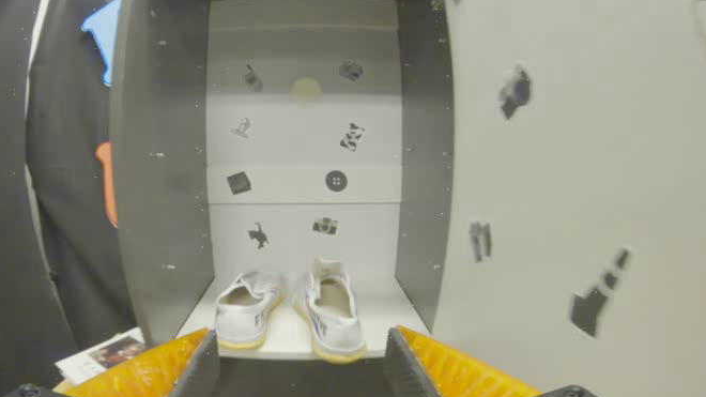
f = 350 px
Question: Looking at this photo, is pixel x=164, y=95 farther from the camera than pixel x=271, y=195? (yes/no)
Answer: No

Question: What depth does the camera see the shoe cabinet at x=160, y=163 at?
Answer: 39.8 cm

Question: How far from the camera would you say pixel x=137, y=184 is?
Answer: 33.4 cm

